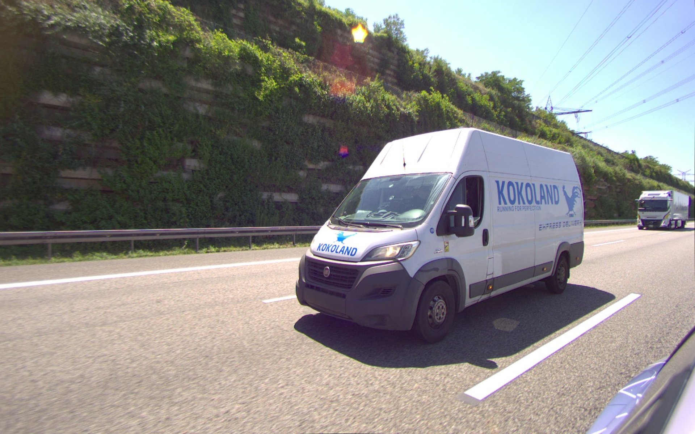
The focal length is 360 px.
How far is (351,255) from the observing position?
490 centimetres

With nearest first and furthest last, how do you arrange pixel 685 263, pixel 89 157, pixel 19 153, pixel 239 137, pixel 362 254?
pixel 362 254 < pixel 685 263 < pixel 19 153 < pixel 89 157 < pixel 239 137

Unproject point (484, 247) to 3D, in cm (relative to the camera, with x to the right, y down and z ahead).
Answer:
(187, 45, 475)

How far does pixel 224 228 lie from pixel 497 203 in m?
10.1

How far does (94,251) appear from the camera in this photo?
11456 millimetres

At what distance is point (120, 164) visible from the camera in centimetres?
1369

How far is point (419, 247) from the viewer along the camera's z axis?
14.4ft

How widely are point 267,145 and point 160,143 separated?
5.00 meters

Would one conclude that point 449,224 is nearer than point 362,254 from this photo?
Yes

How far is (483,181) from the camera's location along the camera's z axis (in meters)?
5.24

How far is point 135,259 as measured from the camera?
10.1 metres

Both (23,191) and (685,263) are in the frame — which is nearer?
(685,263)

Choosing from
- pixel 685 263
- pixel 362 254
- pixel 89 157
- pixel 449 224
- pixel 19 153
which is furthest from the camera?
pixel 89 157

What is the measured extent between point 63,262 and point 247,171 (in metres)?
8.44

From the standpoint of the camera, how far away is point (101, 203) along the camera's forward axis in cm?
1275

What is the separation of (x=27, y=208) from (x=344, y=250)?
12.2 m

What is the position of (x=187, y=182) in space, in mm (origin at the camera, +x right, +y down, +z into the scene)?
(-6520, -1215, 15061)

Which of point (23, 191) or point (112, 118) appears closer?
point (23, 191)

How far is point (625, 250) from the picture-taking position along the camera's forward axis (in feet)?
46.7

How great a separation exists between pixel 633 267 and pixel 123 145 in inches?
680

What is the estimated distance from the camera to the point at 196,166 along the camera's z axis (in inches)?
615

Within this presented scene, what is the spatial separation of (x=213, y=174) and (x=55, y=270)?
7946 millimetres

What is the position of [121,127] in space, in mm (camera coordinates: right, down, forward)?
(-8343, -3116, 13543)
